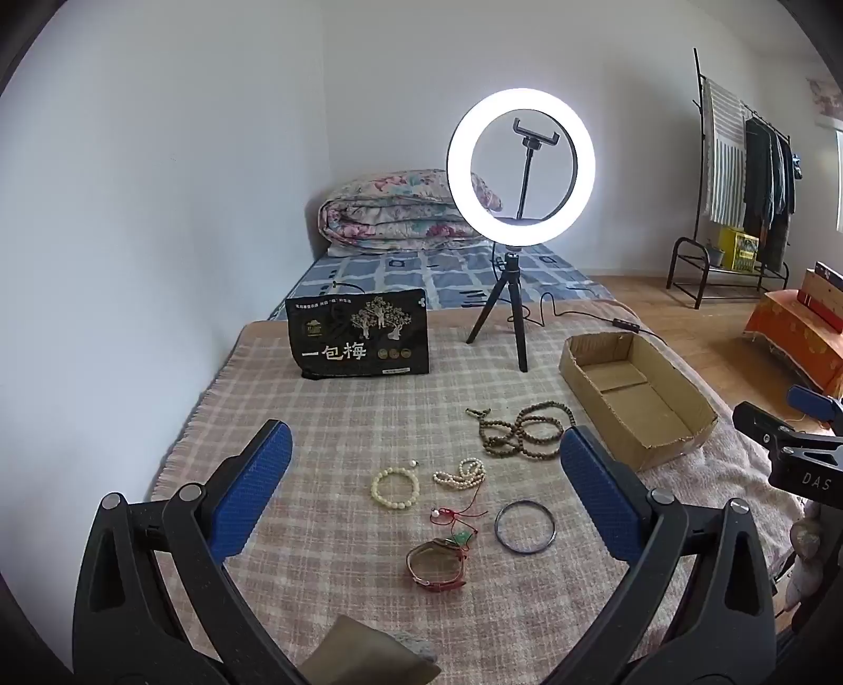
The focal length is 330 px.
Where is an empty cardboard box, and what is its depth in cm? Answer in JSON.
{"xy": [680, 448], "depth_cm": 29.9}
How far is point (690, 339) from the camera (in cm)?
117.9
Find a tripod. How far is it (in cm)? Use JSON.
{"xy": [515, 297], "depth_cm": 54.7}
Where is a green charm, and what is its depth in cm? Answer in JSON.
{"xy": [461, 535], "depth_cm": 29.6}
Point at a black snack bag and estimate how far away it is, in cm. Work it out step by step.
Pixel: (359, 332)
Opposite edges: (289, 339), (427, 331)
Span in pixels = √((427 − 289)² + (339 − 331)²) = 138 px
Actual span ≈ 23.5 cm
Distance from the camera = focal length × actual span ÷ span in pixels = 330 × 23.5 ÷ 138 = 56.2 cm
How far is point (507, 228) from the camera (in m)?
0.481
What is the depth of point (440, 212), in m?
1.238
